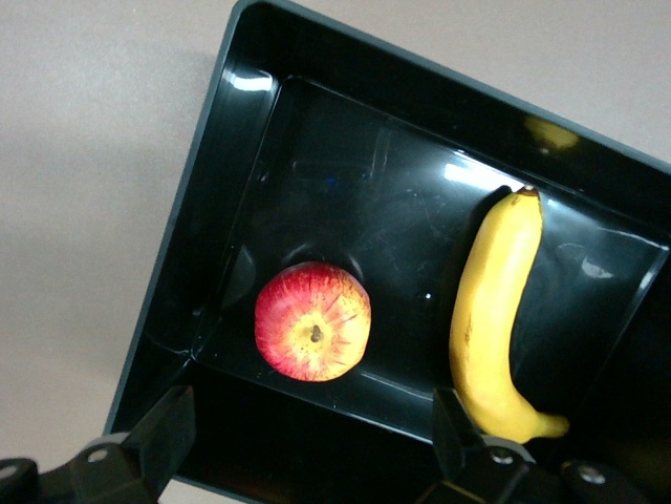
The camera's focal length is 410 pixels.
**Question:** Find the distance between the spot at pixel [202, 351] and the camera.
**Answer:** Somewhere near 311mm.

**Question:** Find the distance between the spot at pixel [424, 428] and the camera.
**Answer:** Somewhere near 324mm.

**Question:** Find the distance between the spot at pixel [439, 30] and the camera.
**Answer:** Somewhere near 263mm.

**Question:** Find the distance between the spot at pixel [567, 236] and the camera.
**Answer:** Somewhere near 290mm.

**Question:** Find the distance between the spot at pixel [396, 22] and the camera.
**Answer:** Somewhere near 262mm.

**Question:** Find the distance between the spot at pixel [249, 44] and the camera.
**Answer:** Somewhere near 194mm.

